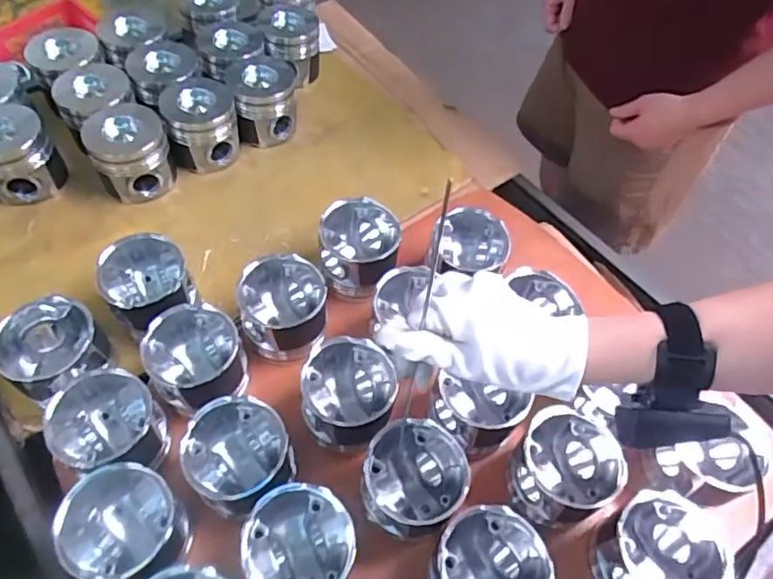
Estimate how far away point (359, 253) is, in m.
0.67
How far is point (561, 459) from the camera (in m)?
0.55
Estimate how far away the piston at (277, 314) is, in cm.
65.6
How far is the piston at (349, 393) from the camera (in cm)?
59.8
